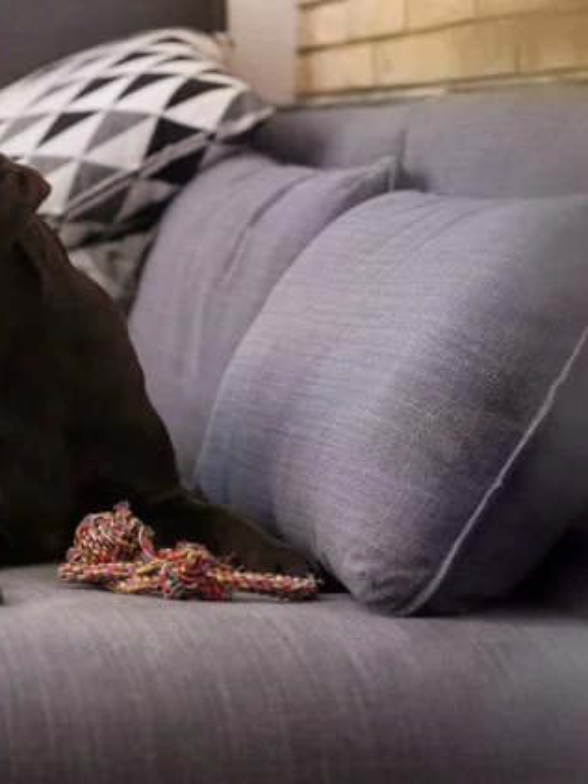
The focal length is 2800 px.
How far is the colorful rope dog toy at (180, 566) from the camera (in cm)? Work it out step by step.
Edge pixels: (73, 537), (318, 589)
True size ≈ 21.0 cm
Apparent size = √((318 − 73)² + (589 − 537)²) = 250 px
Distance = focal length × true size ÷ apparent size = 2800 × 21.0 ÷ 250 = 235.2 cm
